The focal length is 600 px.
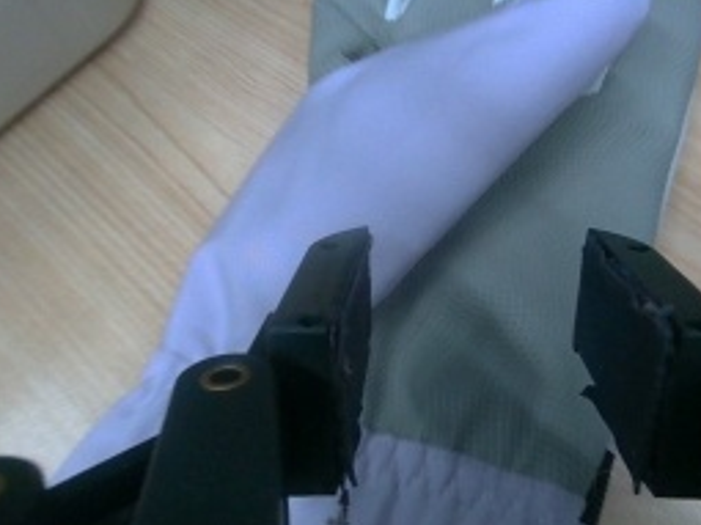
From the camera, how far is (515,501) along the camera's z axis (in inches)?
4.37

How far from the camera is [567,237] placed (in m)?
0.125

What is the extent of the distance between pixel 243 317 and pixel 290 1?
0.133m

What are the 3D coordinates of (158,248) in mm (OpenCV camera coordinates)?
(-52, -4, 171)

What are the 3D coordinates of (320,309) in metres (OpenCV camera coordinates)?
(-0.004, 0.006, 0.076)

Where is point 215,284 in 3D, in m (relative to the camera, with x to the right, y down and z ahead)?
(-0.026, 0.004, 0.123)

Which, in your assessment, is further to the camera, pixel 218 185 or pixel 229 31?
pixel 229 31

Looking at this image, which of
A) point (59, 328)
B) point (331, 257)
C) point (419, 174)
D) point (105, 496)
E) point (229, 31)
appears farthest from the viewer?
point (229, 31)

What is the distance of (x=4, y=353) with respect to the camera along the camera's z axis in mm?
165

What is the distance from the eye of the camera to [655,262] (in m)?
0.083

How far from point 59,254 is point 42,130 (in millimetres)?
43

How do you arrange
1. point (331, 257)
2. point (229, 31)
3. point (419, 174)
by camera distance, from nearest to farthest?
1. point (331, 257)
2. point (419, 174)
3. point (229, 31)

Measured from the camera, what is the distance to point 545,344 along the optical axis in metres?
0.111

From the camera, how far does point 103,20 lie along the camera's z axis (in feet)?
0.617

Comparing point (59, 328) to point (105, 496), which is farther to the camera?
point (59, 328)

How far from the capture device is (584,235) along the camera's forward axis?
12.6 centimetres

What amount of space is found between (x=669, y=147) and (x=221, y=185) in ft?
0.403

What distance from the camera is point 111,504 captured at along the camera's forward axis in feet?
0.212

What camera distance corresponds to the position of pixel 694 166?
16.2 centimetres

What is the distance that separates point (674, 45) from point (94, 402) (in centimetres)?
18.0

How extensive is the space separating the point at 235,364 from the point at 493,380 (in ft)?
0.216

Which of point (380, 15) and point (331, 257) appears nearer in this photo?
point (331, 257)

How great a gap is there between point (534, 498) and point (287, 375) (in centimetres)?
6.5
